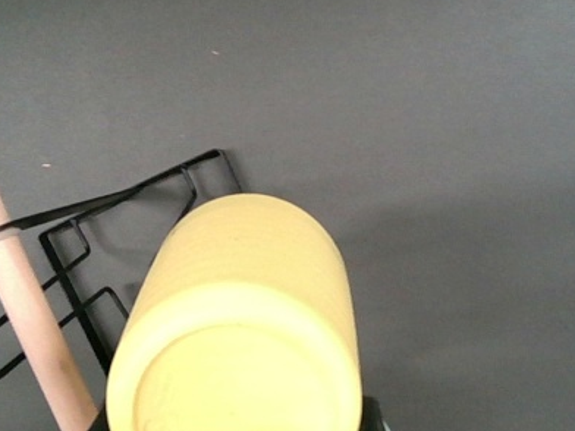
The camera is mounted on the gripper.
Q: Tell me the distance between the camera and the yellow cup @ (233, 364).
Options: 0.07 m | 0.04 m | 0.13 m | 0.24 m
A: 0.13 m
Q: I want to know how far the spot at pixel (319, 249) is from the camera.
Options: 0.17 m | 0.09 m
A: 0.17 m
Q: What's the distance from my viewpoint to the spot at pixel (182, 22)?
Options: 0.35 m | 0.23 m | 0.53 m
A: 0.35 m
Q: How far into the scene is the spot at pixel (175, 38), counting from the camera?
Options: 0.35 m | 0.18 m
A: 0.35 m
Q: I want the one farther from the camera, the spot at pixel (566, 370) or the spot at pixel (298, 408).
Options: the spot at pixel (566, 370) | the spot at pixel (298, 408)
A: the spot at pixel (566, 370)
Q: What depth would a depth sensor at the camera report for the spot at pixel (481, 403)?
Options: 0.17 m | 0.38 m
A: 0.38 m
